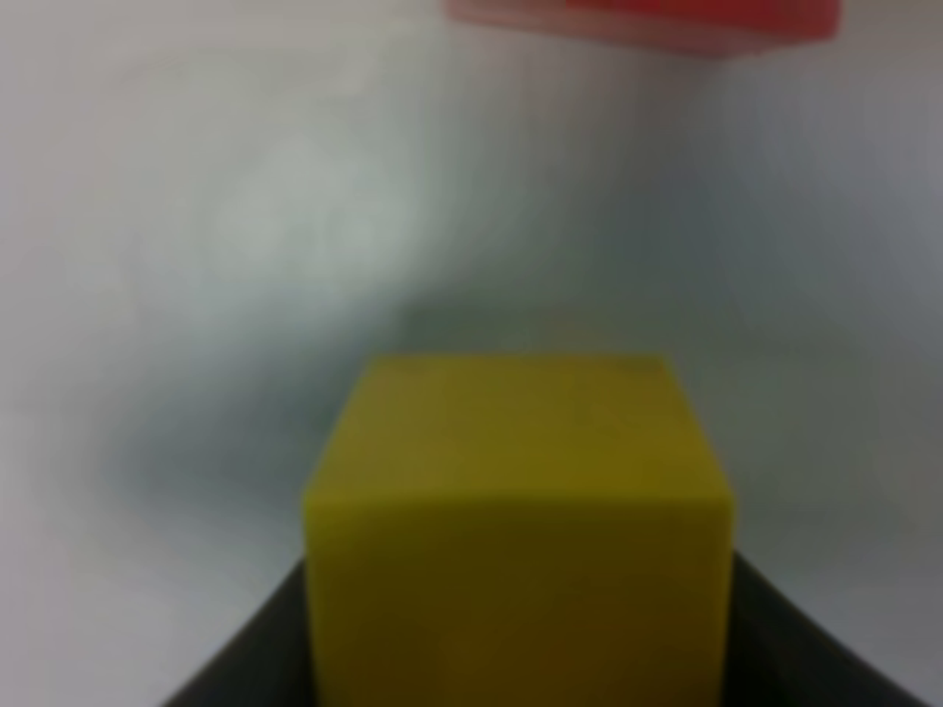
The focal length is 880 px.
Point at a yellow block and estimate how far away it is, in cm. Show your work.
Pixel: (519, 516)
Opposite edges: (305, 531), (731, 531)
Apparent size = 731 − 305 = 426 px
True size ≈ 4.2 cm
Depth = focal length × true size ÷ apparent size = 880 × 4.2 ÷ 426 = 8.7 cm
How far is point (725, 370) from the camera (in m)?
0.139
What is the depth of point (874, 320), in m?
0.137
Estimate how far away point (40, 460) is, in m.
0.146
